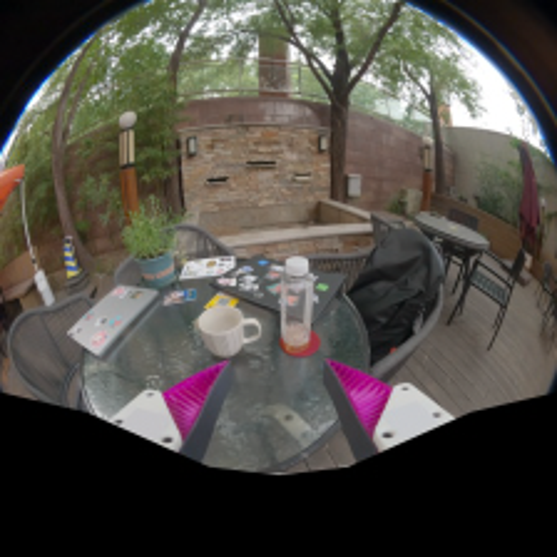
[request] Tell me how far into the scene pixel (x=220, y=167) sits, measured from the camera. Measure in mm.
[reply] ~3034 millimeters
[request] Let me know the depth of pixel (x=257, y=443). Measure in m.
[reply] ~0.258 meters
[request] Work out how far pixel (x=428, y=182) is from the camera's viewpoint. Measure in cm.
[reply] ~332.8 centimeters
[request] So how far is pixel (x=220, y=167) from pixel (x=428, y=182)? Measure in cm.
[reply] ~401.5 centimeters
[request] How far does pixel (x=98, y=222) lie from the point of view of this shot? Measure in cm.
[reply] ~252.3 centimeters
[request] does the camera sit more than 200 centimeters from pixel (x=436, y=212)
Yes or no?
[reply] yes
